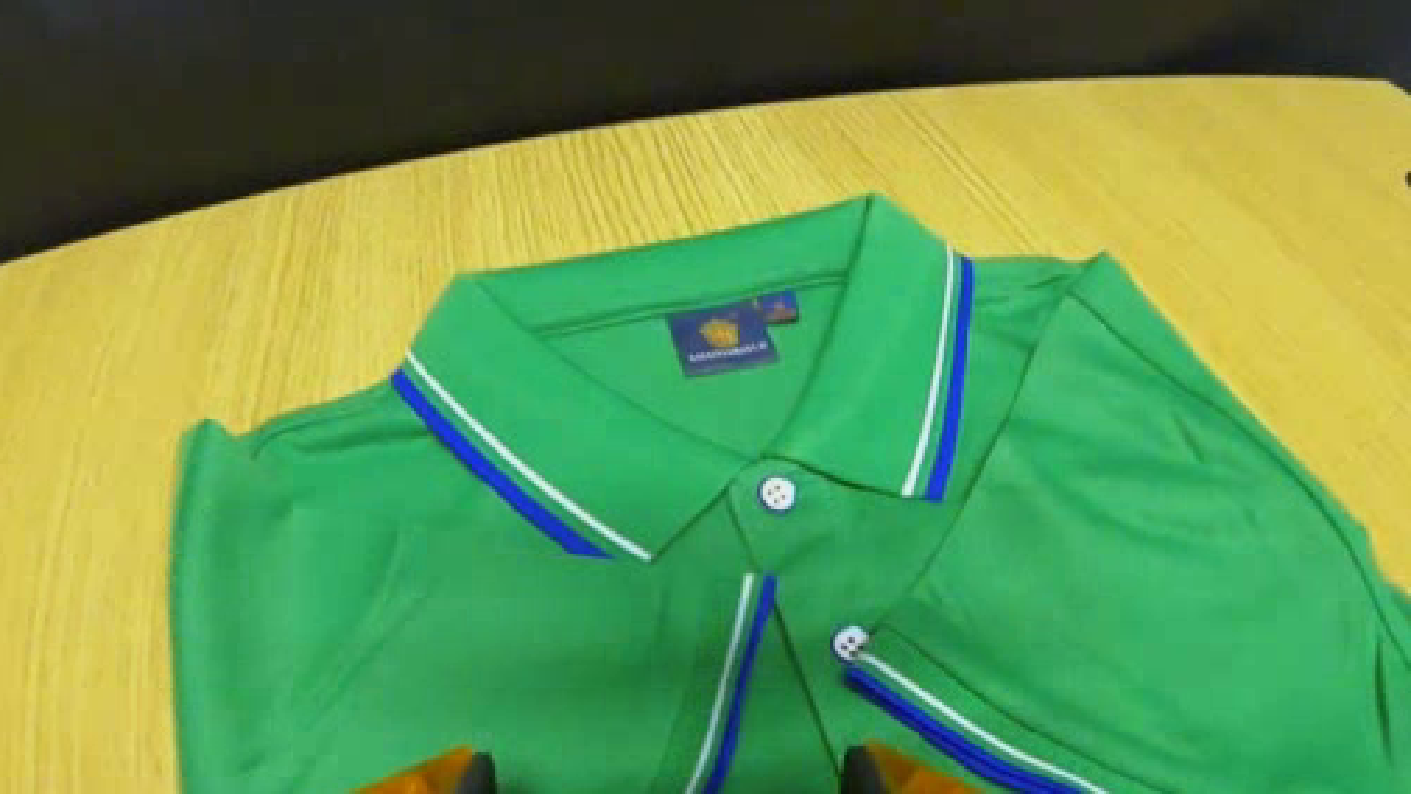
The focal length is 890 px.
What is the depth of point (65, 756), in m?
0.170
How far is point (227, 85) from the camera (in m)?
0.299
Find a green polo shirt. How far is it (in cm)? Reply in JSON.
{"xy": [800, 485], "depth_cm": 22.1}
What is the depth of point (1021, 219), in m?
0.321
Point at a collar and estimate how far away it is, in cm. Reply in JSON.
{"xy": [590, 462], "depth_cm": 22.7}
